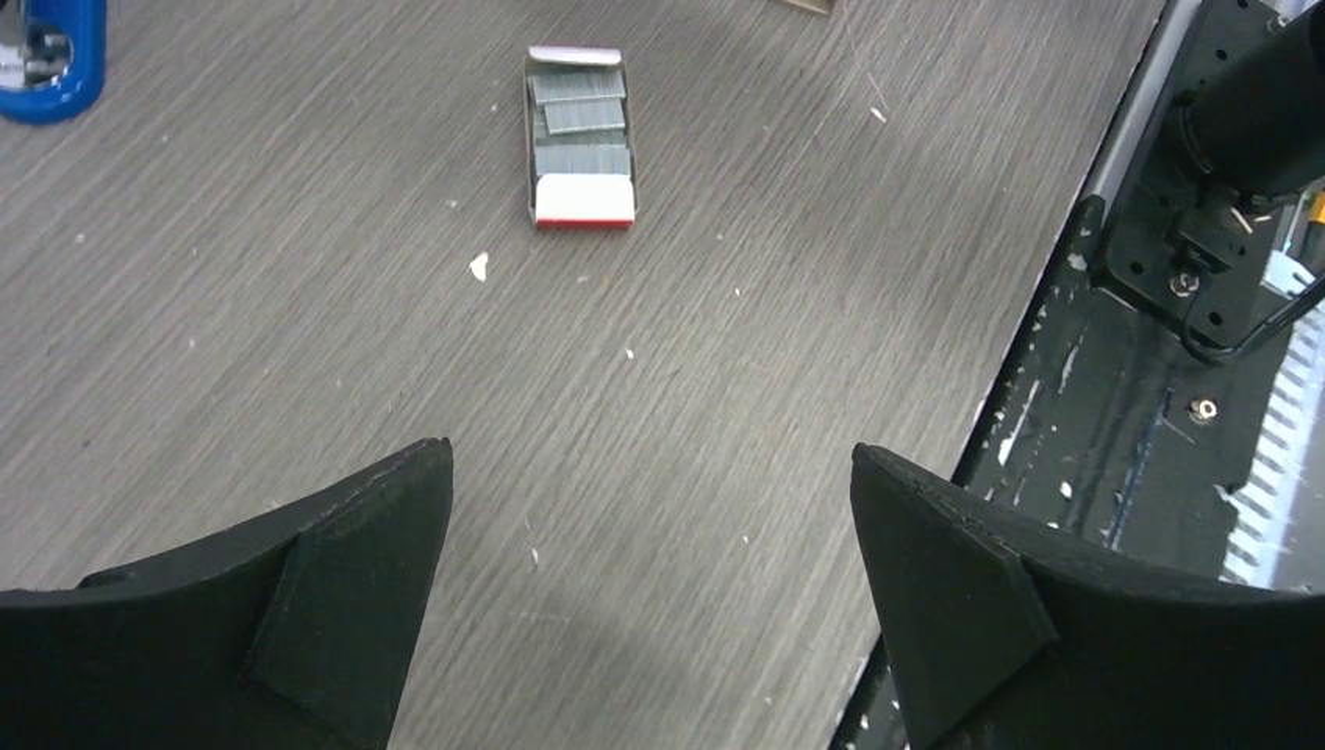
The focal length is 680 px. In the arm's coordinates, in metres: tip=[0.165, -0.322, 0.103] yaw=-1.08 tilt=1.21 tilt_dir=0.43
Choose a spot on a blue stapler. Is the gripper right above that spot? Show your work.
Blue stapler: pixel (39, 105)
Where the gripper would land: (615, 514)
Gap right in the picture ≈ -0.200 m
Gap up in the picture ≈ 0.132 m
Picture right, in the arm's axes = (cos(yaw), sin(yaw)) = (cos(-1.08), sin(-1.08)) = (0.471, -0.882)
Picture up, in the arm's axes = (-sin(yaw), cos(yaw)) = (0.882, 0.471)
Move = gap right * picture right + gap up * picture up = -0.200 * (0.471, -0.882) + 0.132 * (0.882, 0.471) = (0.022, 0.239) m
Goal = tip + move = (0.165, -0.322) + (0.022, 0.239) = (0.187, -0.083) m
Distance to move = sqrt(0.022^2 + 0.239^2) = 0.240 m
Lined up (within 0.02 m)? 0.240 >= 0.02, so no
